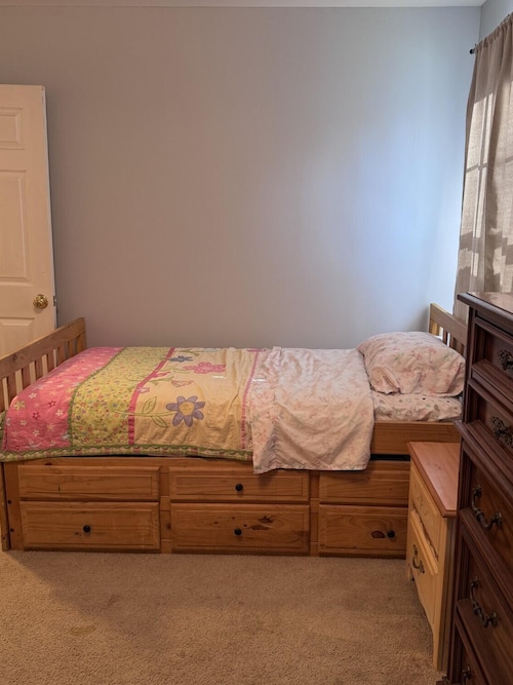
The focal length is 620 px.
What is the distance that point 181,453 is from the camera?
2.58 meters

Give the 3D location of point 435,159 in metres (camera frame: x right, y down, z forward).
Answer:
(0.99, -1.01, 3.40)

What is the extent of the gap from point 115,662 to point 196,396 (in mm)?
1033

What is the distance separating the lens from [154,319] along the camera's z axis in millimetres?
3661

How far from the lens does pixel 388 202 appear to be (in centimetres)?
346

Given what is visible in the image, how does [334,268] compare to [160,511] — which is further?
[334,268]

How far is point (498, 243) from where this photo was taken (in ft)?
8.61

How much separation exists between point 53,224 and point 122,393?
1.42 meters

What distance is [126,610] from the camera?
2251 mm

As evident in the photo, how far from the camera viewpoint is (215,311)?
3.63 meters

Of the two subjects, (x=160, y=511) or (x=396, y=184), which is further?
(x=396, y=184)

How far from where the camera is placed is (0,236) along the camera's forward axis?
3.48m

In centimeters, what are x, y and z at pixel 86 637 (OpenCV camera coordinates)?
(-57, 99, 211)

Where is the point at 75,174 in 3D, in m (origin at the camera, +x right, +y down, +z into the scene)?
(-1.01, -0.94, 3.53)

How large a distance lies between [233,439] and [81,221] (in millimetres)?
1739

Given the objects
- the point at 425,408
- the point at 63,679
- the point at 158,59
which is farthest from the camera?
the point at 158,59

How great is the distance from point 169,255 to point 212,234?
27cm

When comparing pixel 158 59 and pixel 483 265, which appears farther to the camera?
pixel 158 59

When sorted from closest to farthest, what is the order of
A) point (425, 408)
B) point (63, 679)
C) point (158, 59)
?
1. point (63, 679)
2. point (425, 408)
3. point (158, 59)

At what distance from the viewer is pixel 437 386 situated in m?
2.65

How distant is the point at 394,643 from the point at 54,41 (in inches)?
132

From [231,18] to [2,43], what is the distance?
1.25m

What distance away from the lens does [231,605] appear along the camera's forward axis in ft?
7.47
